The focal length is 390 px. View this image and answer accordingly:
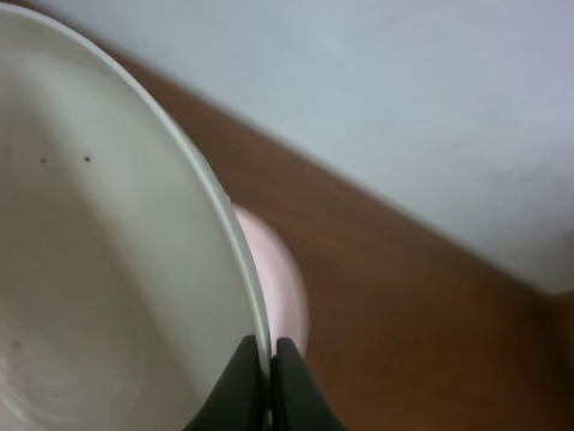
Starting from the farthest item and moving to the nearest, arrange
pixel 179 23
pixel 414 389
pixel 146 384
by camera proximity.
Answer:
1. pixel 414 389
2. pixel 179 23
3. pixel 146 384

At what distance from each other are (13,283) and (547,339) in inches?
32.71

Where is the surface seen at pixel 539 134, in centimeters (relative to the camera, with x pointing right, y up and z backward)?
(31.1, 10.0, -49.1)

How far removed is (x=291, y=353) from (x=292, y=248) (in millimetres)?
357

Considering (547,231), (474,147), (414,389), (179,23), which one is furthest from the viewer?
(547,231)

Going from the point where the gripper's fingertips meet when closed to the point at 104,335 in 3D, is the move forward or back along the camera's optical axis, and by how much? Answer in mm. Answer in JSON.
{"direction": "forward", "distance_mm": 41}

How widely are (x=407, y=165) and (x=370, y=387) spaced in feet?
0.97

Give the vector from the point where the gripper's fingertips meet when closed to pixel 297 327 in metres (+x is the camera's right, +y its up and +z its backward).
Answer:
(0.015, -0.076, -0.292)

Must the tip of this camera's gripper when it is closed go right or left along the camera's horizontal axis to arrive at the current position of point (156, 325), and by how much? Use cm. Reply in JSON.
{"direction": "left", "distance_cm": 3.9}

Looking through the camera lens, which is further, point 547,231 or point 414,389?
point 547,231

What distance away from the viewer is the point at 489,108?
46.3 cm

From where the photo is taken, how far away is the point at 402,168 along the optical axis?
553mm

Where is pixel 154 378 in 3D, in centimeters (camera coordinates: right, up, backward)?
(-4.5, -5.6, -13.0)

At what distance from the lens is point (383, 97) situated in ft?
1.50

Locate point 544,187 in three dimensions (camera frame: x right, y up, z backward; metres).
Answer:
(0.365, 0.040, -0.568)

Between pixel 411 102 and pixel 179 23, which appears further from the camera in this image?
pixel 411 102

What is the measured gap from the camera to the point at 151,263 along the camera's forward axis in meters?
0.13

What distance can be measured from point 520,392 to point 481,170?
1.088ft

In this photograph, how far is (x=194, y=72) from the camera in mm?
440

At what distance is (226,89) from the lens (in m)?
0.46

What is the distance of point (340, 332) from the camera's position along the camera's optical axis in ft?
1.39

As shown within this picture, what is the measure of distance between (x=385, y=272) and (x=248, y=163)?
0.23 m

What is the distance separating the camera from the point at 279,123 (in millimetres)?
498

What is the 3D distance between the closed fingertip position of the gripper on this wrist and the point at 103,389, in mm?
77

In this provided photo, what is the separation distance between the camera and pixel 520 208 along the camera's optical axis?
611 millimetres

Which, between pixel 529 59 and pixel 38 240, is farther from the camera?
pixel 529 59

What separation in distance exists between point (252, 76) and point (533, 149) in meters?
0.37
